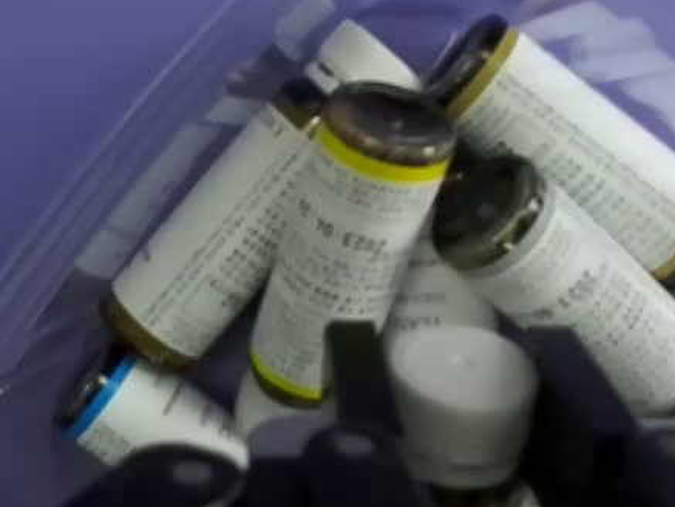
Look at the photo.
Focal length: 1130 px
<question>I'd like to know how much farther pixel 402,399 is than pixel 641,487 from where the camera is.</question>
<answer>35 mm more distance.</answer>
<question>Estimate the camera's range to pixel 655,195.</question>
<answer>About 222 mm.</answer>
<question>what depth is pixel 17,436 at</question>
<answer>It's 250 mm away.</answer>
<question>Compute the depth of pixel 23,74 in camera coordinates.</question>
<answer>Estimated at 235 mm.</answer>
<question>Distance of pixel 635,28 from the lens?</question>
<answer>Depth: 235 mm.</answer>
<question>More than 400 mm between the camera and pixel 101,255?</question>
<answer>no</answer>
